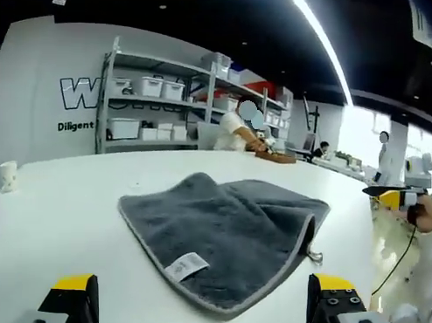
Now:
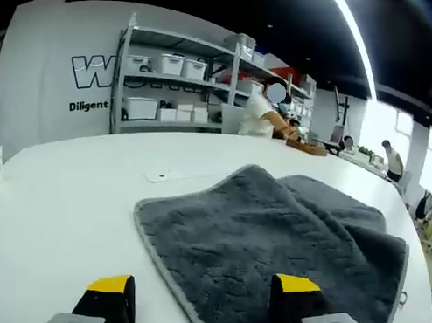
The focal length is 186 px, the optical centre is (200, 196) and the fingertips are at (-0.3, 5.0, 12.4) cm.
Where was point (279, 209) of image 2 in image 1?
[211, 198]
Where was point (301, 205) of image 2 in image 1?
[229, 196]
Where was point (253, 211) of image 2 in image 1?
[193, 200]
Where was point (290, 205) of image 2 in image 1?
[220, 196]
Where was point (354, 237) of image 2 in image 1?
[267, 213]
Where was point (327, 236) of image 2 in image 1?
[243, 212]
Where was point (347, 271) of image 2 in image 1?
[256, 233]
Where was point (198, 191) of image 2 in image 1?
[161, 191]
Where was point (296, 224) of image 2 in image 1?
[220, 206]
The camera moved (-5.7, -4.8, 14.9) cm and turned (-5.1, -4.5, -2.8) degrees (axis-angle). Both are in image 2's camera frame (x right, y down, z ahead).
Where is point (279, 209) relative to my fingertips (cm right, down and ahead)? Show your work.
Match in image 1: (211, 198)
Lens distortion: too large to triangulate
Depth by eye ≈ 25.1 cm
Right of the camera ≈ 11.5 cm
Down from the camera ≈ 1.9 cm
Offset = (right, down, depth) - fingertips = (11.5, 1.9, 25.1) - (-0.3, 5.0, 12.4) = (11.8, -3.1, 12.7) cm
Between the fingers? no
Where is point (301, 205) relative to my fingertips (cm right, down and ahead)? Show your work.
Match in image 1: (229, 196)
Lens distortion: too large to triangulate
Depth by eye ≈ 25.6 cm
Right of the camera ≈ 15.7 cm
Down from the camera ≈ 1.5 cm
Offset = (right, down, depth) - fingertips = (15.7, 1.5, 25.6) - (-0.3, 5.0, 12.4) = (16.0, -3.5, 13.2) cm
Between the fingers? no
